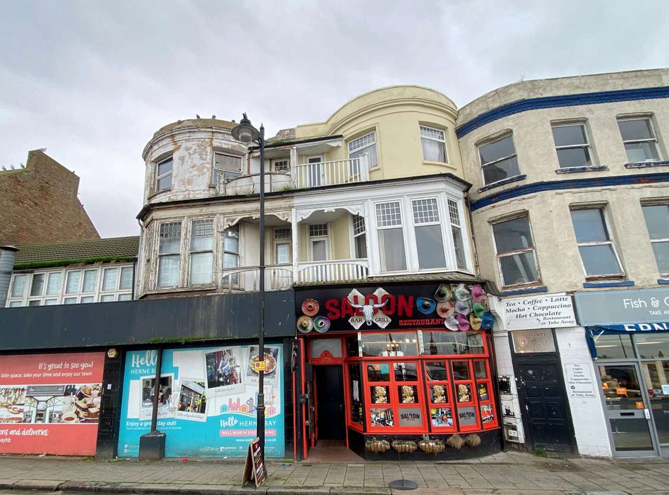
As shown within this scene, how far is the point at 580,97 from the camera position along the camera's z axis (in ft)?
41.7

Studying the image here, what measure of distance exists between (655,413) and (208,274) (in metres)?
13.9

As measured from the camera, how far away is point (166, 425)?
10.6m

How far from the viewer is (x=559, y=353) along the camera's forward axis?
412 inches

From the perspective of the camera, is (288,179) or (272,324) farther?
(288,179)

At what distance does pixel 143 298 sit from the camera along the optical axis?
1214cm

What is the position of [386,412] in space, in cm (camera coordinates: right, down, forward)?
(147, 477, 1004)

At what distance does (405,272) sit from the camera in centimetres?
1131

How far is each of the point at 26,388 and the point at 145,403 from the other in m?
4.60

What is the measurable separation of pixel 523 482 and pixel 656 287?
7057 mm

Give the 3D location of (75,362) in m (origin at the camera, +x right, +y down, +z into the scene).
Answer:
(-8.81, 3.92, 11.35)

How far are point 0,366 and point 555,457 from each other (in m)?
18.0

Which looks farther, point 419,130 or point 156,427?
point 419,130

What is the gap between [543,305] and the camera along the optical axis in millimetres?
10810

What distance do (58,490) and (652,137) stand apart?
20.0m

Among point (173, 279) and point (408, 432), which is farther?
point (173, 279)

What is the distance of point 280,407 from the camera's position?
33.9ft

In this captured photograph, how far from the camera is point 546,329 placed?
10.8 m

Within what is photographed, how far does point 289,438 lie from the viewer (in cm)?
1002

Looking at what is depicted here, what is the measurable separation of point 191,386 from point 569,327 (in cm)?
1149

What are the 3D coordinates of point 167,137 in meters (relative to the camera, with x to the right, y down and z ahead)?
(-6.74, -4.39, 14.24)
